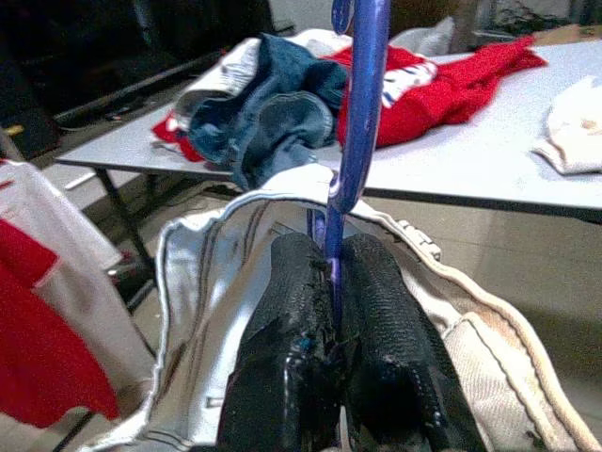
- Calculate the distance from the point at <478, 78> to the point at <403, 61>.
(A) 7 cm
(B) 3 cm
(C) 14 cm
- (C)
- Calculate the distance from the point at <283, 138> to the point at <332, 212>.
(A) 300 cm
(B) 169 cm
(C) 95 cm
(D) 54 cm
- (D)
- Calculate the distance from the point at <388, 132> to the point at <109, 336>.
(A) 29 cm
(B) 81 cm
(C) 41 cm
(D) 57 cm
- (B)
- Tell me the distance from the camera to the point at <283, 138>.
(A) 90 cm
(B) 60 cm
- (B)
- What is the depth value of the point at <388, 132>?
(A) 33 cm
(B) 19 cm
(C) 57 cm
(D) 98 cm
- (C)
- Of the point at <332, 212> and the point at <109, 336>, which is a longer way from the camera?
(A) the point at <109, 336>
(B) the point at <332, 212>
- (A)
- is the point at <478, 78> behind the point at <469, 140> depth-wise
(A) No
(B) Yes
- (B)
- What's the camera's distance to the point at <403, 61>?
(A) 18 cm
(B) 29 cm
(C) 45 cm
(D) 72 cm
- (D)
